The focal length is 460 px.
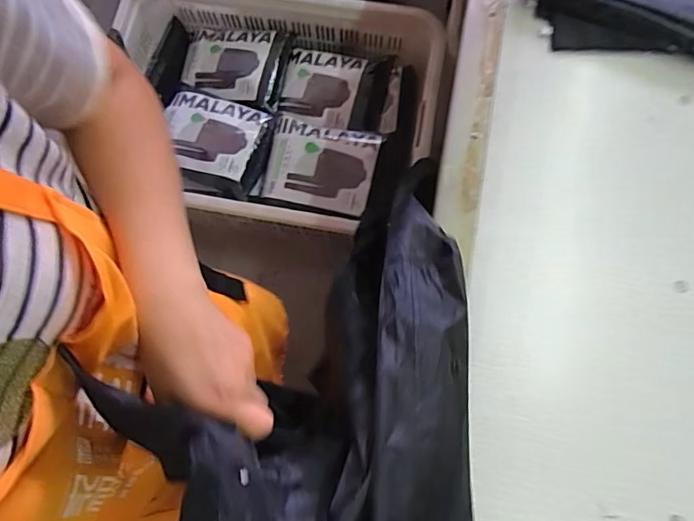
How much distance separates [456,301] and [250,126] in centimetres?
83.7

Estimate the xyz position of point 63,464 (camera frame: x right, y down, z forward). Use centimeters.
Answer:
(-16.6, 11.9, 27.0)

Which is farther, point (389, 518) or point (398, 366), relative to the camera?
point (398, 366)

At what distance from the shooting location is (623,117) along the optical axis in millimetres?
583

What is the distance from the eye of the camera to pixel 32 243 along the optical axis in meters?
0.23

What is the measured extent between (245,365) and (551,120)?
0.48 metres

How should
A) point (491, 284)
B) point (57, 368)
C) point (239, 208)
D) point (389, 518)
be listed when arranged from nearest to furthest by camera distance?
point (57, 368) < point (389, 518) < point (491, 284) < point (239, 208)

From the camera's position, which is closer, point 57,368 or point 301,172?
point 57,368

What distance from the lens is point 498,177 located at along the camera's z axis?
56.5 cm

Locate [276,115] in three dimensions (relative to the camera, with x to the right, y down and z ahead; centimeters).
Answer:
(-17.4, -36.0, 114.7)

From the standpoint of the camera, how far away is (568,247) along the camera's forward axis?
546 mm

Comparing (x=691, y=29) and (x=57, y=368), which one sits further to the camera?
(x=691, y=29)

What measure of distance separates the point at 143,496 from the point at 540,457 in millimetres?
398

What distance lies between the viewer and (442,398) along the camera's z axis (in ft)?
1.39

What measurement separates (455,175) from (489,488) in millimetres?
349

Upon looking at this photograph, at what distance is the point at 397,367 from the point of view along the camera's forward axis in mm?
429

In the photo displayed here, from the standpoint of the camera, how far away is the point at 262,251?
1.28 m

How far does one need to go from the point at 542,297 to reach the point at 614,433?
0.516ft

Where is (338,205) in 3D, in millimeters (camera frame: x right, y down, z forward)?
(-20, -128, 1069)

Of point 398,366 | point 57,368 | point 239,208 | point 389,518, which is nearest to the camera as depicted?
point 57,368

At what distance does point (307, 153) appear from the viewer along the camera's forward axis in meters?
1.09

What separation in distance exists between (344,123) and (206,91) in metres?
0.37

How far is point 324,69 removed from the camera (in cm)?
117.1
